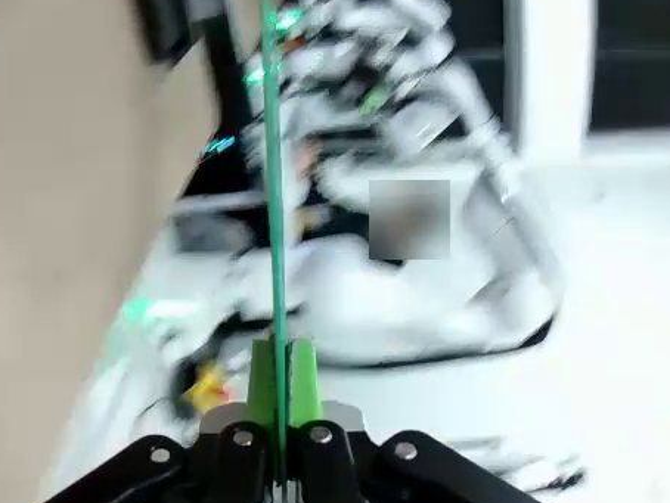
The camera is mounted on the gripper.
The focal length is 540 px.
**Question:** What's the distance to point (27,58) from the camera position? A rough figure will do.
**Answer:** 38 centimeters

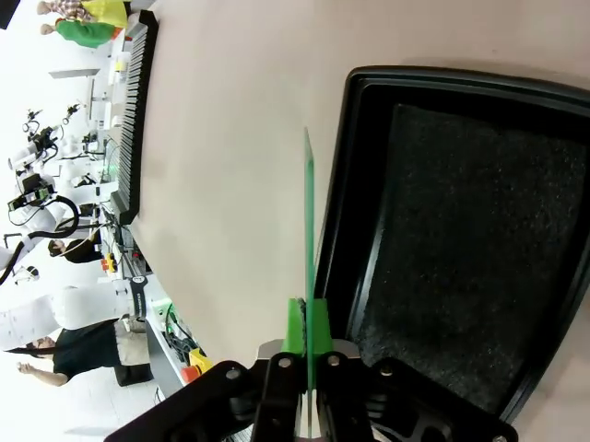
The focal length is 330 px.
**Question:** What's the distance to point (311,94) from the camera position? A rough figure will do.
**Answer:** 23 centimeters

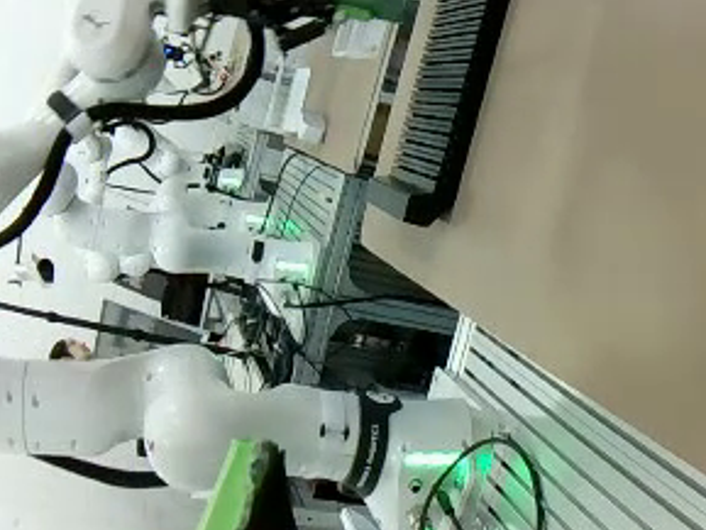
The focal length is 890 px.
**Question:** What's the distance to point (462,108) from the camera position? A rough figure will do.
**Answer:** 88 centimeters

